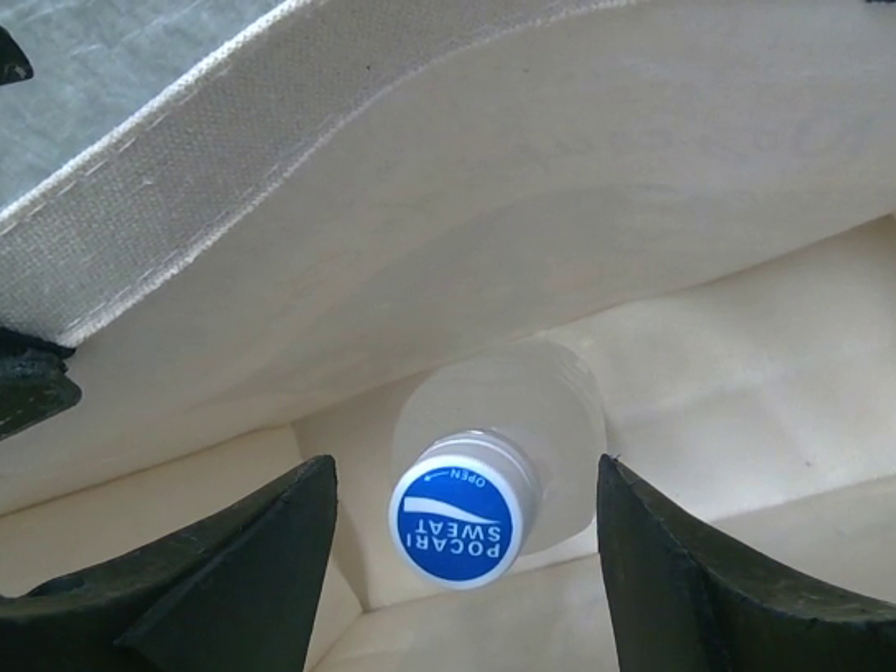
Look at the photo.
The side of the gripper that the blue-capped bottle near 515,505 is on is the right.
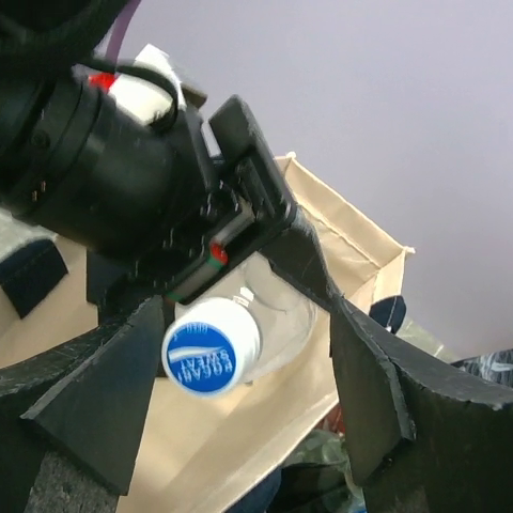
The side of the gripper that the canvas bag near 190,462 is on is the left.
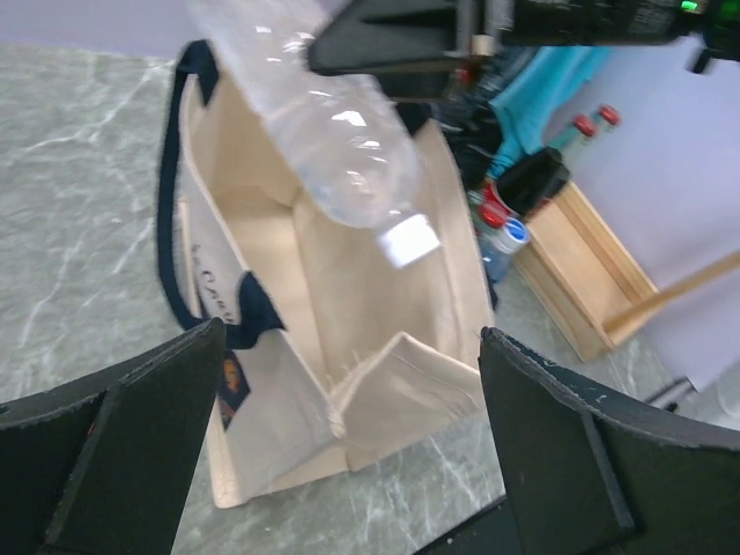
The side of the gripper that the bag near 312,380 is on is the left.
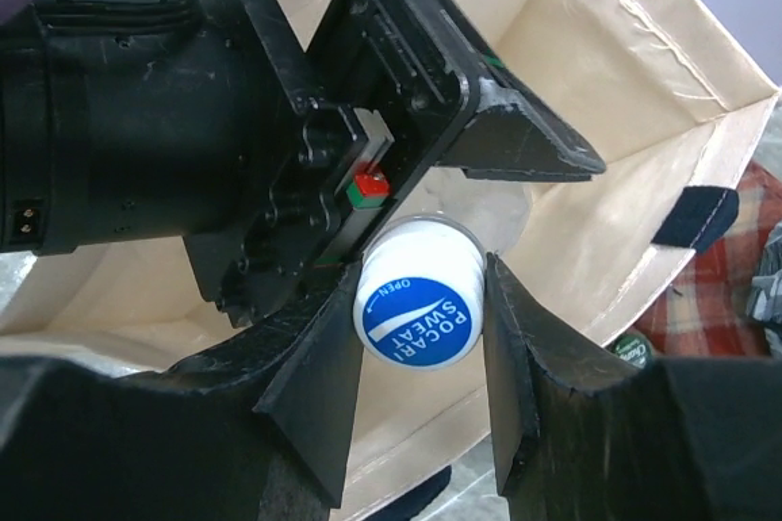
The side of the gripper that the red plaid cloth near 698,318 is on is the right.
